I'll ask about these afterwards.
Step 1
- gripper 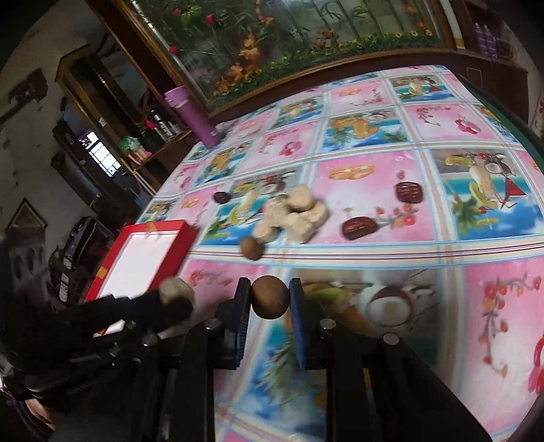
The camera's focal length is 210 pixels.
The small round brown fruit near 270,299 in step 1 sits 11 cm from the camera.
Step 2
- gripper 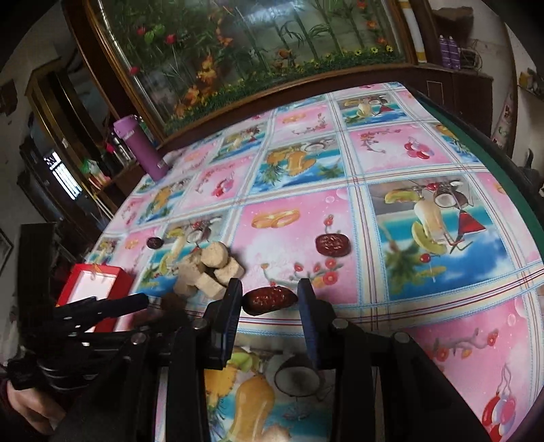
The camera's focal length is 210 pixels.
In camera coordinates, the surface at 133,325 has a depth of 19 cm.
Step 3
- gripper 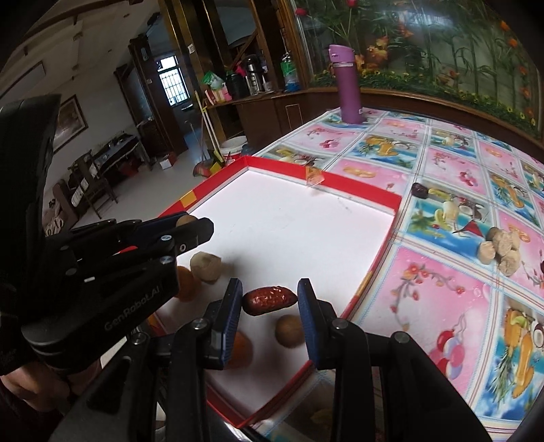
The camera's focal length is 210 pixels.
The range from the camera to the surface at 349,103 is 44 cm.
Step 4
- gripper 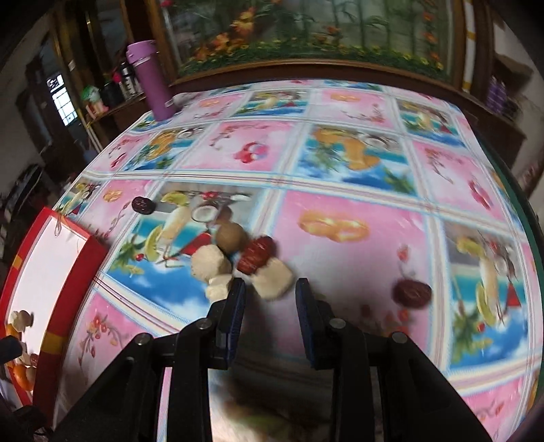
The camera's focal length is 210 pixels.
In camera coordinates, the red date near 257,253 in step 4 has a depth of 13 cm.
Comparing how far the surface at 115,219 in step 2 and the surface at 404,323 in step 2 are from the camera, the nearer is the surface at 404,323 in step 2.
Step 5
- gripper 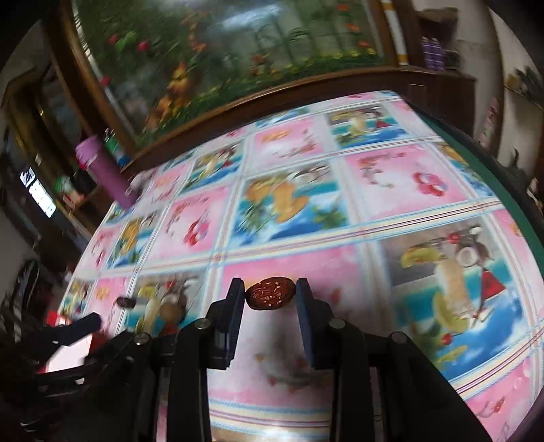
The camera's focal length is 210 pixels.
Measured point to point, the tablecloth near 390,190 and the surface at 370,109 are 23 cm apart.
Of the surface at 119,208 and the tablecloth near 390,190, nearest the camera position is the tablecloth near 390,190.
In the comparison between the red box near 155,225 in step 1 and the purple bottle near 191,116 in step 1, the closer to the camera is the red box.
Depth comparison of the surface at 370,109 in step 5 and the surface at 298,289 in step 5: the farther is the surface at 370,109 in step 5.
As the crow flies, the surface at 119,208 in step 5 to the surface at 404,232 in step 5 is 62 cm.
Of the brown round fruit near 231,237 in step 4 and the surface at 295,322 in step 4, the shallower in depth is the surface at 295,322 in step 4.
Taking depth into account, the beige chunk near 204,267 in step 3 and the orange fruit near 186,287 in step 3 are 3 cm apart.
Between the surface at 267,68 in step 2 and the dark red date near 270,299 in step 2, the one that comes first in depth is the dark red date near 270,299 in step 2.
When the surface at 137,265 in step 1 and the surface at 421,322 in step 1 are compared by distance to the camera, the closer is the surface at 421,322 in step 1.
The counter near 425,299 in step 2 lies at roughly 11 cm from the camera.
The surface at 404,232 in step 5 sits 16 cm from the camera.
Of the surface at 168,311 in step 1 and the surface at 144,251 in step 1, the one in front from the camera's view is the surface at 168,311 in step 1.
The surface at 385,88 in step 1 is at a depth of 31 cm.
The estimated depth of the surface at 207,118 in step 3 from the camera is 183 cm.
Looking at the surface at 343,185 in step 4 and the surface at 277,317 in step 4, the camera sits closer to the surface at 277,317 in step 4.
